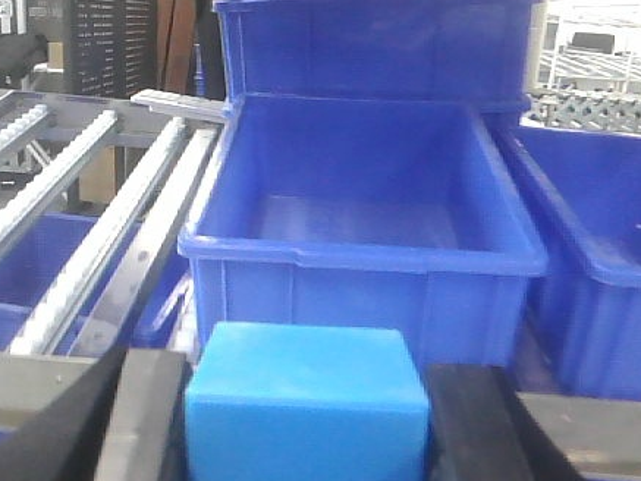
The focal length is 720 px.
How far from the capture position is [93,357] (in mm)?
695

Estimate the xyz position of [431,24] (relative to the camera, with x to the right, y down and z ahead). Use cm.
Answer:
(16.3, -32.0, 109.1)

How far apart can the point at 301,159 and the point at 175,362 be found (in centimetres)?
105.1

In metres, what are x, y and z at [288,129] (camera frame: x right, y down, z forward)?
(-0.051, -0.172, 1.127)

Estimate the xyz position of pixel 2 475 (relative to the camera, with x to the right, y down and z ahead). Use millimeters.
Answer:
(-34, 26, 78)

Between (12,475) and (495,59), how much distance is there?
3.679 feet

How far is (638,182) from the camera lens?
1.168 metres

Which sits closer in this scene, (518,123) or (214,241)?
(214,241)

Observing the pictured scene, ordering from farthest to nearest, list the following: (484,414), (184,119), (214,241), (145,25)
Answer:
(145,25), (184,119), (214,241), (484,414)

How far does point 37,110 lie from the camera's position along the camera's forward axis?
153.0 cm

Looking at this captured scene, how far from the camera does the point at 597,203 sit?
46.90 inches

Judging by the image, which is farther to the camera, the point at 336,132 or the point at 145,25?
the point at 145,25

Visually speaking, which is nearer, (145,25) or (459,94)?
(459,94)

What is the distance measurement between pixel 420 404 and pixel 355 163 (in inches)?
41.80

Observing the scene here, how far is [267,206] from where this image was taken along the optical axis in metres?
1.136

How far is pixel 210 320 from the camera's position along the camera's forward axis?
0.648m

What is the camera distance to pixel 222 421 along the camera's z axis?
0.326ft

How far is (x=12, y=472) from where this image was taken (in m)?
0.078

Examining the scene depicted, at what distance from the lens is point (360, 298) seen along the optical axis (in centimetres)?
70.5

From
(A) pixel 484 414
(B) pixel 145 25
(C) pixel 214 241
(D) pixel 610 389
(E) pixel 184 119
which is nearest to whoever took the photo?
(A) pixel 484 414

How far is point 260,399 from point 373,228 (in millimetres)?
1004

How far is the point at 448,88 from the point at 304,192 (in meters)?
0.274

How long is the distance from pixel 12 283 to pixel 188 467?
4.905 ft
